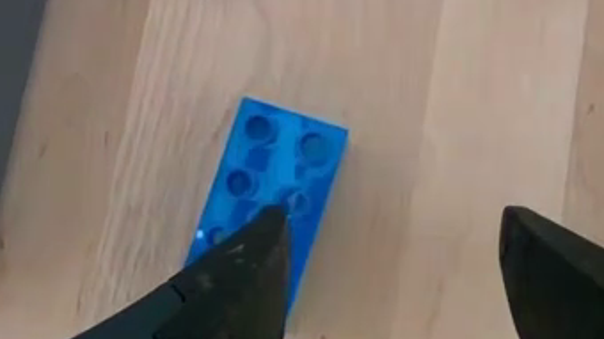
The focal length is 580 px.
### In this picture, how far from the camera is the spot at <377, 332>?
17.3 cm.

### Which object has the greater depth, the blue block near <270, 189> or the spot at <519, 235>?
The blue block near <270, 189>.

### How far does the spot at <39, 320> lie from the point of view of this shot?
18.2 cm.

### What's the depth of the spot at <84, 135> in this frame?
18.6 cm.

